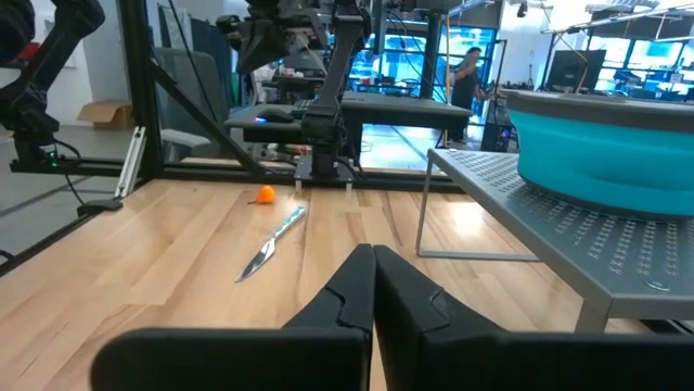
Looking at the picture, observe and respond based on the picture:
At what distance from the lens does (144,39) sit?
63.9 cm

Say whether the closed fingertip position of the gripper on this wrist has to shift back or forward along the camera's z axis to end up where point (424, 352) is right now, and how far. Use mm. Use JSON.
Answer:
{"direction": "back", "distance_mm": 52}

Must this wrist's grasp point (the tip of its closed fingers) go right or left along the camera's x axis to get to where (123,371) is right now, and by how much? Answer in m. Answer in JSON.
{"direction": "left", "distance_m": 0.032}

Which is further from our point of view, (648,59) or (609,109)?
(648,59)

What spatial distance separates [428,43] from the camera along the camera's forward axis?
4.670 ft

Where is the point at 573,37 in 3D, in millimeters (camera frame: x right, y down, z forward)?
(2616, -1834, 3998)

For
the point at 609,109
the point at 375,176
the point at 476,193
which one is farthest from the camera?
the point at 375,176

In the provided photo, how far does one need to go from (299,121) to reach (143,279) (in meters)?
0.804

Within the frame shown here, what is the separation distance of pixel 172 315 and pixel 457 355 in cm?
37.9

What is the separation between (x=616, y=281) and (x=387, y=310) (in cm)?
16.4

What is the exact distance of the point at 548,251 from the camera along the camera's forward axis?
0.214m

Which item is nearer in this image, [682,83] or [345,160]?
[345,160]

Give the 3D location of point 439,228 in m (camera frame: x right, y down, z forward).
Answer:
(0.162, 0.053, 0.602)

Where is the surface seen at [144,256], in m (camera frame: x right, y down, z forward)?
(-0.261, 0.077, 0.457)

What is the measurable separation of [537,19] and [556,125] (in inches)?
188.12

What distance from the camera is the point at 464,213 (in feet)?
2.209

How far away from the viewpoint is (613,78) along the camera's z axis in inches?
156.05

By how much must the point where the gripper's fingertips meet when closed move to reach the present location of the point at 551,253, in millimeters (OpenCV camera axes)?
(114, 15, 103)

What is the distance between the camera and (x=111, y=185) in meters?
0.703

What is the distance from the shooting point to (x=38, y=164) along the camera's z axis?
71.5 cm

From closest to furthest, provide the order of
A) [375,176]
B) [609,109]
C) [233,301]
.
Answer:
[609,109] < [233,301] < [375,176]

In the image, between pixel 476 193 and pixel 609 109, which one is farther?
pixel 476 193

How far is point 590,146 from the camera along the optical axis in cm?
25.5

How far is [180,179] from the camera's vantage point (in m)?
0.745

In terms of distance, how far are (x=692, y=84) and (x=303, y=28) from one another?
4.968 meters

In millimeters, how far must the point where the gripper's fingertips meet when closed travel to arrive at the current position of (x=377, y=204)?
581

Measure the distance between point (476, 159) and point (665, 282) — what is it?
0.261m
